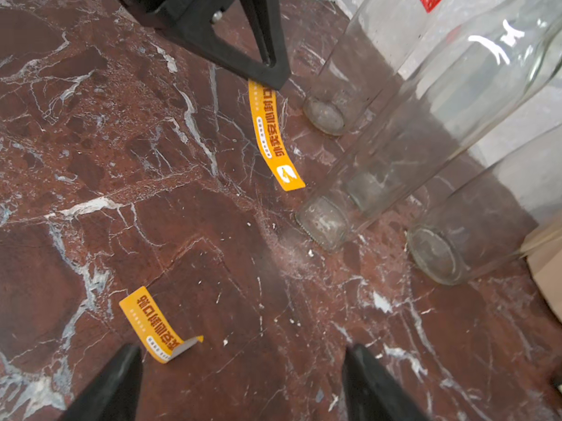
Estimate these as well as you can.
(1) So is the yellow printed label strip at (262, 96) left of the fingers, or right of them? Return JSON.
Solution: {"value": "right"}
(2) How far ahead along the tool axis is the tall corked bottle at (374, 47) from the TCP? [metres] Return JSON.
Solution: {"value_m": 0.298}
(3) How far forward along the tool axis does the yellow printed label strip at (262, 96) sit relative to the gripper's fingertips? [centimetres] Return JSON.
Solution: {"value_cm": 13.8}
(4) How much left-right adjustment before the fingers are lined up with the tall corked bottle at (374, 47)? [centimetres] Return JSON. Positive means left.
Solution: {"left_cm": -13.9}
